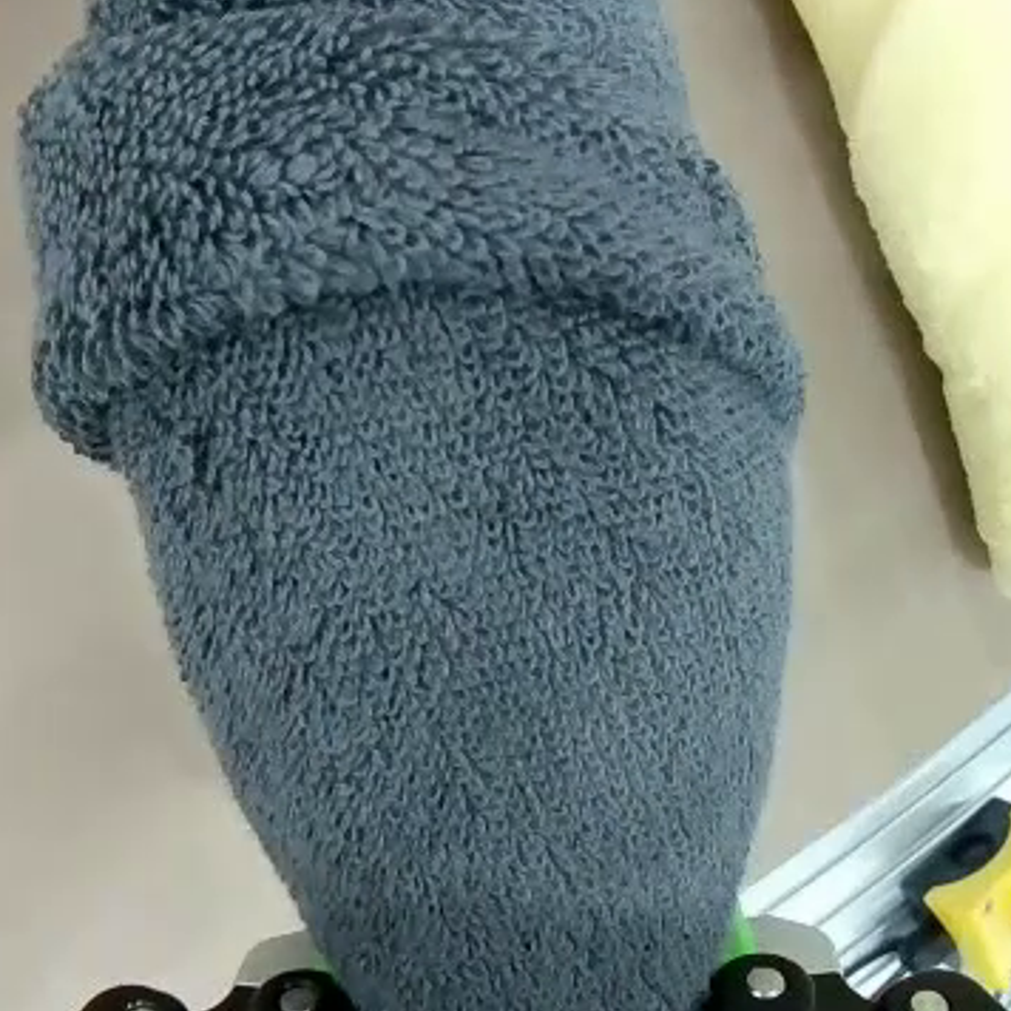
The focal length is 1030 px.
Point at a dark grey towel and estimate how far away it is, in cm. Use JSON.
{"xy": [407, 319], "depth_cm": 7.8}
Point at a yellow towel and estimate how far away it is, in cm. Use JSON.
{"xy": [1001, 168], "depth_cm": 22.3}
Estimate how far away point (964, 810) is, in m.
0.545
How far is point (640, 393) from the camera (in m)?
0.082
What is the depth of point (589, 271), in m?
0.077
